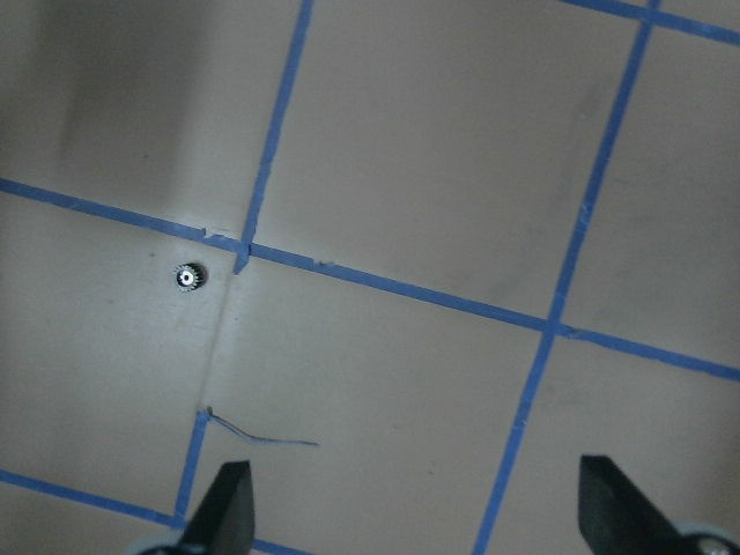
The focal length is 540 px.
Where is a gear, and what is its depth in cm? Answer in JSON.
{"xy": [189, 274], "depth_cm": 42.3}
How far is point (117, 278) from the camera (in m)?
0.429
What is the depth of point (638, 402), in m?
0.420
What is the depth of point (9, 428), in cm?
44.8
